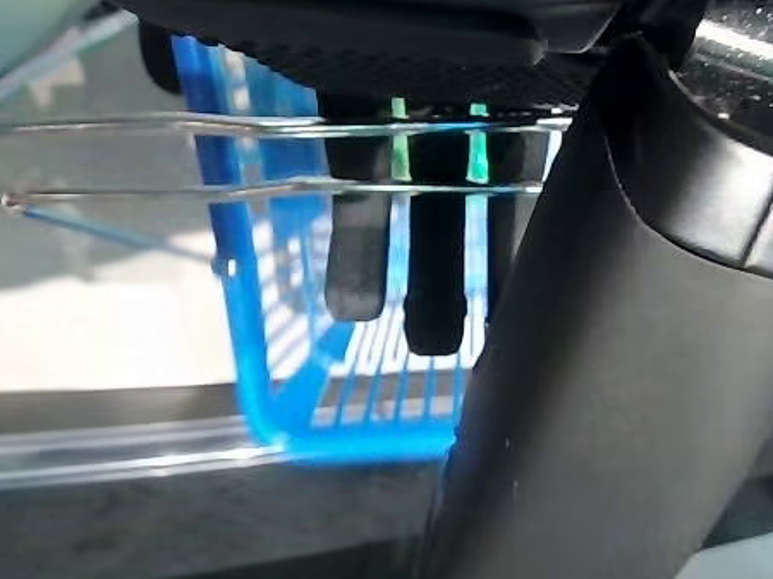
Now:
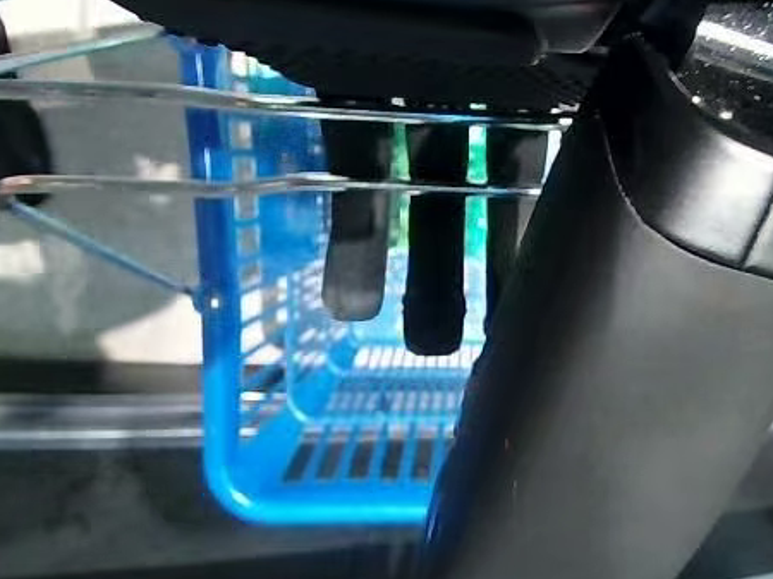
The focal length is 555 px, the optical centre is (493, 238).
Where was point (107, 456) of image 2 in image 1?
[126, 483]
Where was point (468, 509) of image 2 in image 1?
on the gripper
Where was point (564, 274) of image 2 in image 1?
on the gripper
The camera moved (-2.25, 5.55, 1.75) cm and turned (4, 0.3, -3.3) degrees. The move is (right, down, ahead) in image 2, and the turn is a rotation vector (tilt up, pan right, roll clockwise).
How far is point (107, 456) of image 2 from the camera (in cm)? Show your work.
Match in image 1: (126, 483)
Lens distortion: small
Without the rotation = (126, 483) rotated by (-4, -0.3, 3.3) degrees = (94, 509)
Shift in y = 509 - 456 = 53 px
Pixels from centre = 509 - 238 = 271 px
Depth = (focal length * move down - pixels from centre * move ahead) / shift = (555 * 5.55 - 271 * 1.75) / 53 = (3080.25 - 474.25) / 53 = 2606 / 53 = 49.2 cm
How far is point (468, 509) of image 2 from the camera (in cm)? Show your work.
Match in image 1: it moves with the camera, so can't triangulate
Depth ≈ 8.6 cm
